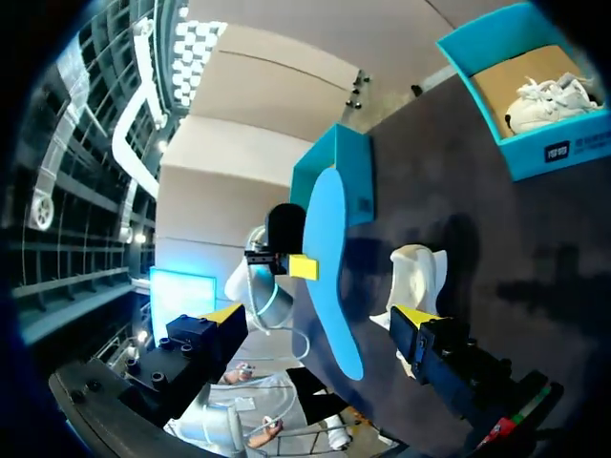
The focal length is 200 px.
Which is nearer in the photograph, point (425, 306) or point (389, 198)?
point (425, 306)

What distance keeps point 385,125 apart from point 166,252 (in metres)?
2.044

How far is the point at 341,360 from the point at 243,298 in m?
0.266

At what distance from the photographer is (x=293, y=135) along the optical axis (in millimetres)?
2170

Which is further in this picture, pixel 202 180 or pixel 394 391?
pixel 202 180

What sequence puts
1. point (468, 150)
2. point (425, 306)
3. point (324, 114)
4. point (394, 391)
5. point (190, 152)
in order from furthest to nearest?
point (324, 114), point (190, 152), point (394, 391), point (468, 150), point (425, 306)

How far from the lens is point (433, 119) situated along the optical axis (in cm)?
39.7

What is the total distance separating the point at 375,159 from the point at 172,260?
1.960 m

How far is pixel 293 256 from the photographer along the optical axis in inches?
9.31

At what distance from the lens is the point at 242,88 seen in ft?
5.289

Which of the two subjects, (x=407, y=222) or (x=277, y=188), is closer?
(x=407, y=222)

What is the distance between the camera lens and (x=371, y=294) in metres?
0.544

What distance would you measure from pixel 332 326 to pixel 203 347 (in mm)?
175

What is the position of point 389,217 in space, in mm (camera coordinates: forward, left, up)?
(525, -194, 49)

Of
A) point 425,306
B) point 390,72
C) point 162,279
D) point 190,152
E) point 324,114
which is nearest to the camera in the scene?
point 425,306

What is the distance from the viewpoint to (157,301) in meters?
1.267

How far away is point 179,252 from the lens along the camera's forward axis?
1618 millimetres

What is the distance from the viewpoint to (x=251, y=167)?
170.6 cm

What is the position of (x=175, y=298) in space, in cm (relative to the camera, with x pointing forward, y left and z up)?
(136.2, 125.1, -55.1)

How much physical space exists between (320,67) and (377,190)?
215.4cm

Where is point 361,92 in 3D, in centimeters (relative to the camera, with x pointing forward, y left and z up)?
(205.4, -54.0, 182.0)

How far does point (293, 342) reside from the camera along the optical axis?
985mm

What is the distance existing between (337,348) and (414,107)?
2.035ft
